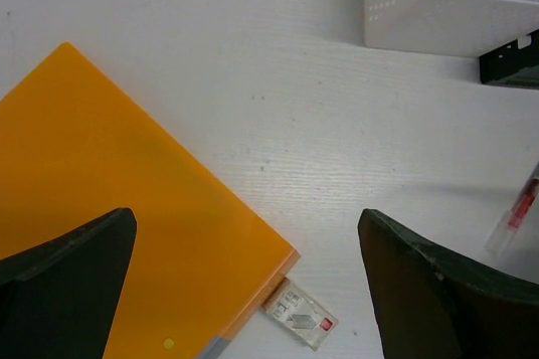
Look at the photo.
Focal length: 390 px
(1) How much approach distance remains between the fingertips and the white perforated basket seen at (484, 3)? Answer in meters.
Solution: approx. 0.174 meters
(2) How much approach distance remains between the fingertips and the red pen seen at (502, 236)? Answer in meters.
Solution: approx. 0.101 meters
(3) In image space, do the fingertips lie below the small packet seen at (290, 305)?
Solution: no
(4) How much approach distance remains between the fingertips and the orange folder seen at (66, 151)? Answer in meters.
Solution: approx. 0.111 meters
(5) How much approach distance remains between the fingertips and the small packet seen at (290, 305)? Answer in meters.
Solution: approx. 0.032 meters
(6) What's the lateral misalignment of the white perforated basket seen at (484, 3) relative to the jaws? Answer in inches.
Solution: right by 6.2 inches
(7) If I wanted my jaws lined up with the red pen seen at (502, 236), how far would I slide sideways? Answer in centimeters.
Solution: right by 23.0 centimeters
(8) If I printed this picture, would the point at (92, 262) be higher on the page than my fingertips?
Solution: no
